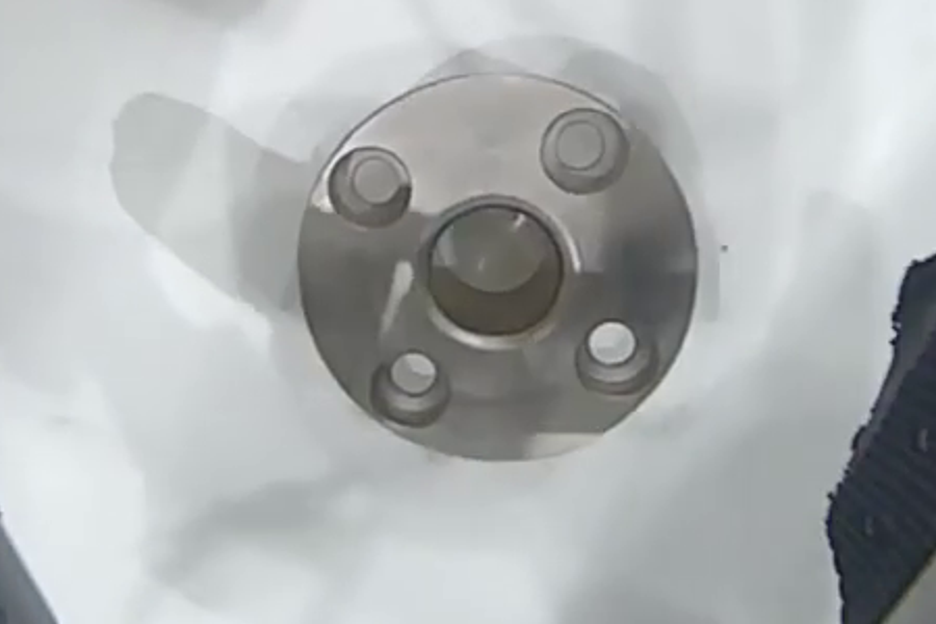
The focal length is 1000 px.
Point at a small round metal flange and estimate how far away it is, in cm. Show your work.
Location: (491, 294)
Opposite edges: (298, 266), (695, 266)
Span in pixels = 695 − 298 = 397 px
Real span ≈ 5.7 cm
Depth = focal length × real span ÷ span in pixels = 1000 × 5.7 ÷ 397 = 14.4 cm
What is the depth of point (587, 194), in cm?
14.0
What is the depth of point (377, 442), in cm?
16.6
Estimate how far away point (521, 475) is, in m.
0.17
